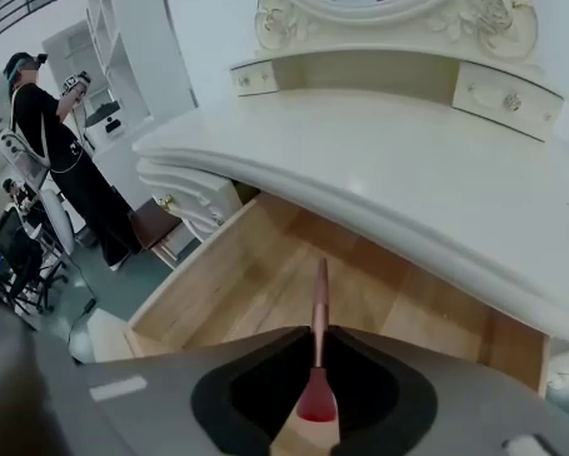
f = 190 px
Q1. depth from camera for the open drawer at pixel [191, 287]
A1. approx. 19.3 centimetres

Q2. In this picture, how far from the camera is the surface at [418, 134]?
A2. approx. 15.7 centimetres

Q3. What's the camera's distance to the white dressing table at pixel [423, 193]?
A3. approx. 10.2 centimetres

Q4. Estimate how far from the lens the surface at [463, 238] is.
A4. approx. 7.6 centimetres

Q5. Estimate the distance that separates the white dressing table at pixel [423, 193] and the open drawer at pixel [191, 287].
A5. approx. 22.7 centimetres

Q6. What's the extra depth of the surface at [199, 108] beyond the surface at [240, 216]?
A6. approx. 31.6 centimetres

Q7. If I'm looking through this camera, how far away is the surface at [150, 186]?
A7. approx. 38.3 centimetres

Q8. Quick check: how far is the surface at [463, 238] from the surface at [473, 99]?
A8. approx. 29.8 centimetres

